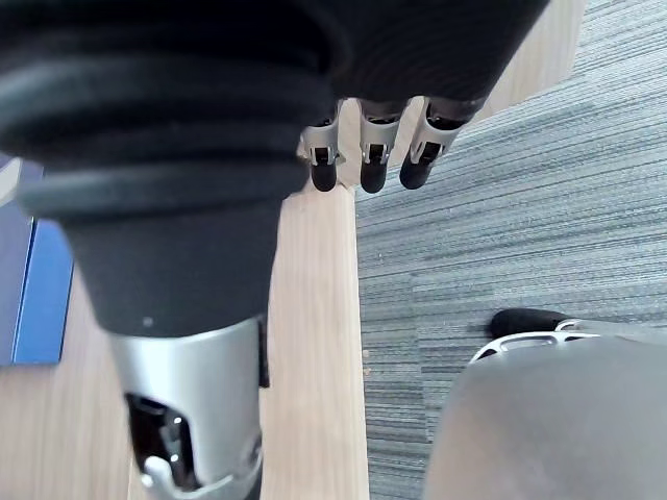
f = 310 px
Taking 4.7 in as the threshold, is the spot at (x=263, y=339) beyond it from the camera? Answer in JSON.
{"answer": false}
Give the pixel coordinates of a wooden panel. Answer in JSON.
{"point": [313, 343]}
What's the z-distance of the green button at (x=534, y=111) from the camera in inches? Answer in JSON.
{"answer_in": null}
